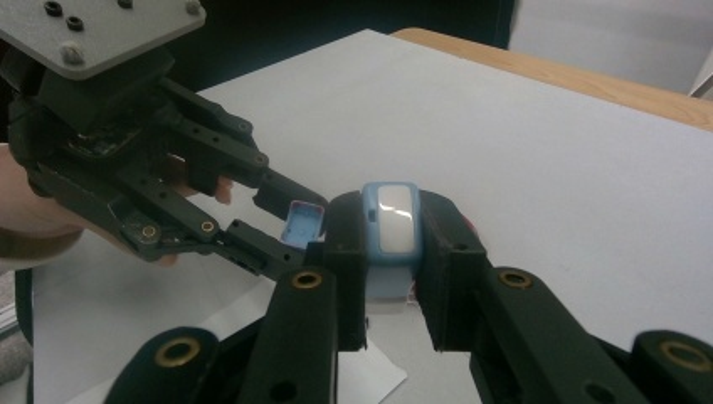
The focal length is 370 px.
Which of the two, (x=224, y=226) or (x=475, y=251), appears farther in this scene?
(x=224, y=226)

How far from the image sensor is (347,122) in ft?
1.265

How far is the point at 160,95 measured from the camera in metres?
0.170

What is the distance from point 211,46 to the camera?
2.630ft

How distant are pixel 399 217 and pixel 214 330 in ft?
0.585

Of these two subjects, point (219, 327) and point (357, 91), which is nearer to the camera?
point (219, 327)

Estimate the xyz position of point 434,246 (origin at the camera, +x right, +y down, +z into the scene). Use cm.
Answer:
(1.7, 1.0, 7.9)

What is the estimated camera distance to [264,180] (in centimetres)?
18.6

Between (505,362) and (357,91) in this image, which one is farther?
(357,91)

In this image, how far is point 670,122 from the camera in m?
0.318

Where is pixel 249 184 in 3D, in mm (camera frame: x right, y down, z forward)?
(-55, -9, 191)

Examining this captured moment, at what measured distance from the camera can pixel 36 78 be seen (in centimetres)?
13.0

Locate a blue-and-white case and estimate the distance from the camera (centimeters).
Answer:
[396, 224], 9.0 centimeters

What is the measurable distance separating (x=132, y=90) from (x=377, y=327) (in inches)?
6.56

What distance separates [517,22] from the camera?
5.077ft

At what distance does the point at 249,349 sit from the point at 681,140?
37.6 centimetres

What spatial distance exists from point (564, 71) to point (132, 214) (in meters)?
0.497

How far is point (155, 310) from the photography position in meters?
0.238
